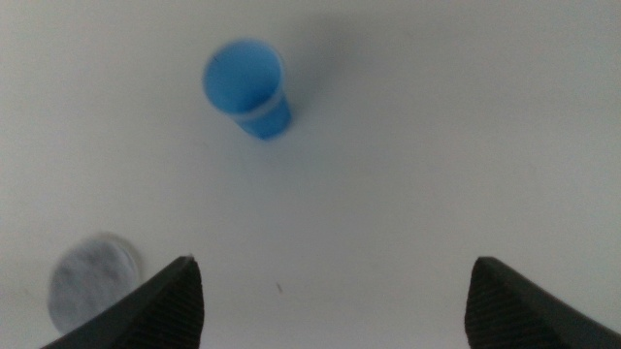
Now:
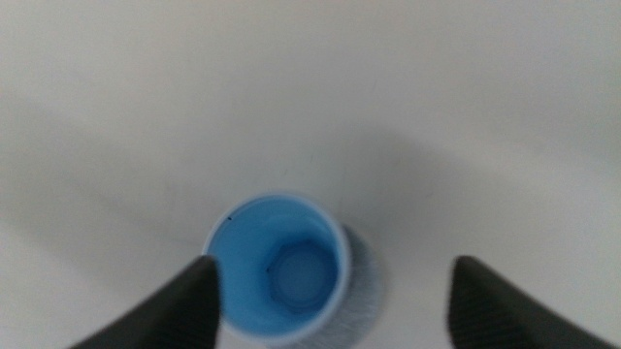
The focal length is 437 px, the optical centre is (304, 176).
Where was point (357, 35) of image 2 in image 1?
[85, 113]
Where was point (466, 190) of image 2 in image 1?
[171, 186]
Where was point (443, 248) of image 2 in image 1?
[165, 225]
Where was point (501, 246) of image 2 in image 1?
[197, 211]
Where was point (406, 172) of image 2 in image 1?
[134, 188]
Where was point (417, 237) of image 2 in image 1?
[149, 225]
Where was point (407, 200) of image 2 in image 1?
[138, 205]
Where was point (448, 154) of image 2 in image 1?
[156, 168]
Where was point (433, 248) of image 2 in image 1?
[159, 228]
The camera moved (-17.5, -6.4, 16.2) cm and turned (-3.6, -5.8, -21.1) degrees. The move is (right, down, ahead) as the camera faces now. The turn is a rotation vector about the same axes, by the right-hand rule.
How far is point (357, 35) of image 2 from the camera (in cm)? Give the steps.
In image 1: (85, 113)
Lens distortion: small
Without the rotation = (85, 113) rotated by (3.6, 5.8, 21.1) degrees = (175, 23)
Parallax in x = 175 - 357 = -182 px
Pixels from centre = 175 - 304 = -129 px
Depth = (focal length * move right - pixels from centre * move ahead) / parallax = (437 * (-17.5) - (-129) * 16.2) / (-182) = (-7647.5 - (-2089.8)) / (-182) = -5557.7 / (-182) = 30.5 cm
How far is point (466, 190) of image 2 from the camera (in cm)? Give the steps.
In image 1: (171, 186)
Lens distortion: small
Without the rotation = (171, 186) rotated by (3.6, 5.8, 21.1) degrees = (227, 120)
Parallax in x = 227 - 466 = -239 px
Pixels from centre = 227 - 304 = -77 px
Depth = (focal length * move right - pixels from centre * move ahead) / parallax = (437 * (-17.5) - (-77) * 16.2) / (-239) = (-7647.5 - (-1247.4)) / (-239) = -6400.1 / (-239) = 26.8 cm
